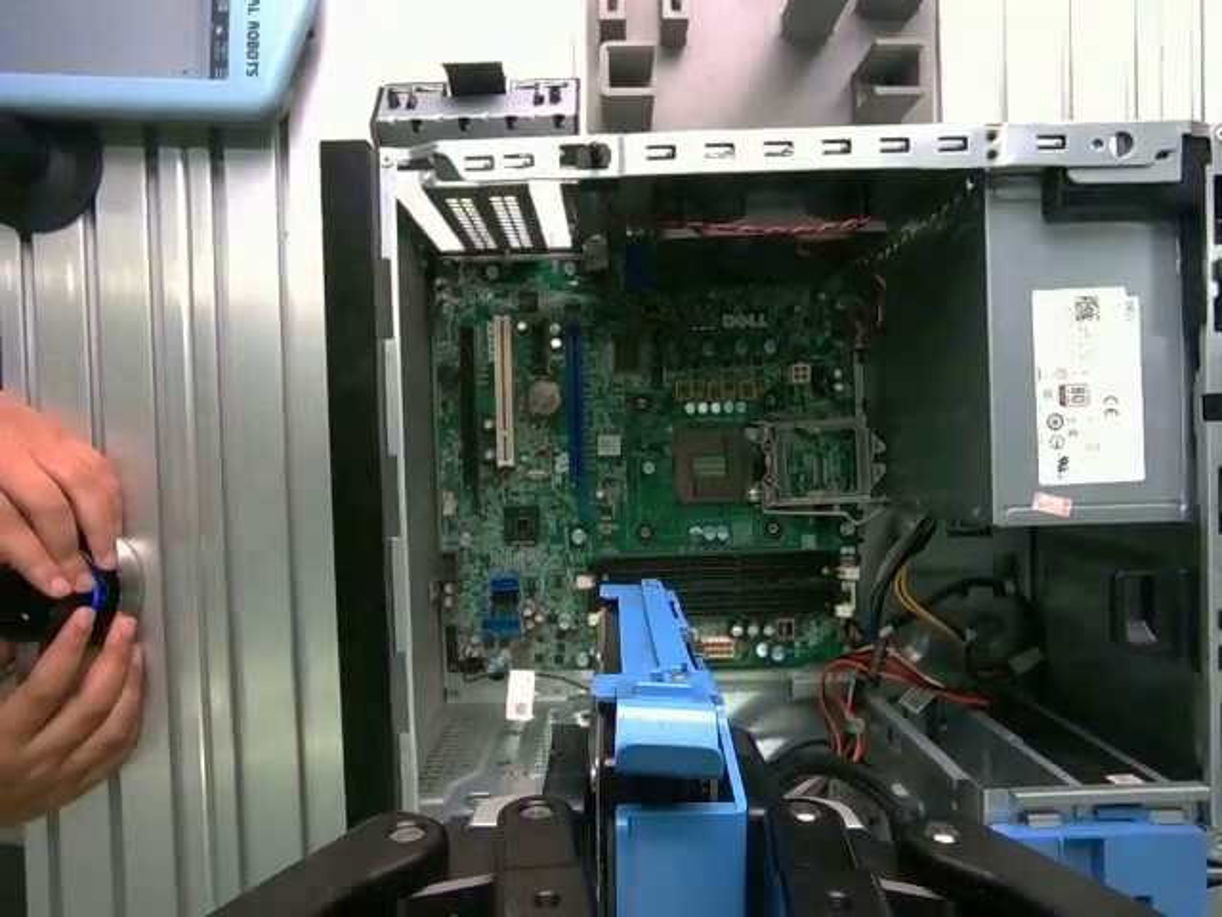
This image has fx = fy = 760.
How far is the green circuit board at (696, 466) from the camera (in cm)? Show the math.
True size ≈ 24.3 cm
Edge pixels: (438, 466), (860, 466)
Size in the image = 860 - 438 = 422 px
Distance from the camera = focal length · true size / size in the image = 760 · 24.3 / 422 = 43.8 cm
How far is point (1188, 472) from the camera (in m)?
0.30
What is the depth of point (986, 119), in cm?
45.6
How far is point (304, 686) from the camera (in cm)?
46.4
